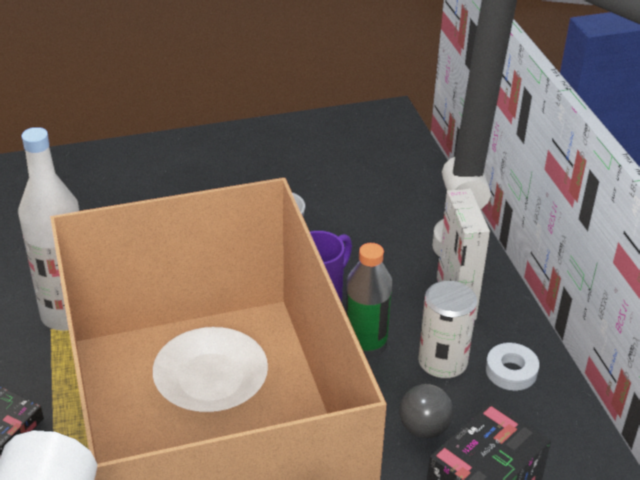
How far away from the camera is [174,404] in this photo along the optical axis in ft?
4.548

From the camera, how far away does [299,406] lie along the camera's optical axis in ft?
4.551

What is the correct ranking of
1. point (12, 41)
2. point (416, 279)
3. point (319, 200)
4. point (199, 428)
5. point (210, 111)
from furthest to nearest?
1. point (12, 41)
2. point (210, 111)
3. point (319, 200)
4. point (416, 279)
5. point (199, 428)

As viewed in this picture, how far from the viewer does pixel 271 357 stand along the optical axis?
1.452m

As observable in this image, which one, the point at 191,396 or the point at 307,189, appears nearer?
the point at 191,396

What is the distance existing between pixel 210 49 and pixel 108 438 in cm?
233.4

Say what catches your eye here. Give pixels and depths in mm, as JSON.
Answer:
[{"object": "plate", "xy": [210, 369], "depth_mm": 1428}, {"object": "can", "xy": [447, 329], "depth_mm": 1370}]

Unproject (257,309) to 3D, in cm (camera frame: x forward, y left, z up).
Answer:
(152.2, 8.8, -9.8)

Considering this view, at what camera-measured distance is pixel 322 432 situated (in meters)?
1.107

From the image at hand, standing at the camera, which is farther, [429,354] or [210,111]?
[210,111]

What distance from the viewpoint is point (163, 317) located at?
148.8 centimetres

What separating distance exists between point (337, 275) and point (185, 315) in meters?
0.218

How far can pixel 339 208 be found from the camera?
1706mm

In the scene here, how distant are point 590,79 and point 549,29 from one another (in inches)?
43.24

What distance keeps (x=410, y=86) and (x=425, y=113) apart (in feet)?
0.505

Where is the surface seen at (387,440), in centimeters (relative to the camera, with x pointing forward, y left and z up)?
(135.2, -8.5, -25.1)

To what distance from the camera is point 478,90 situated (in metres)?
1.433

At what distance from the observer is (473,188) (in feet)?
4.999
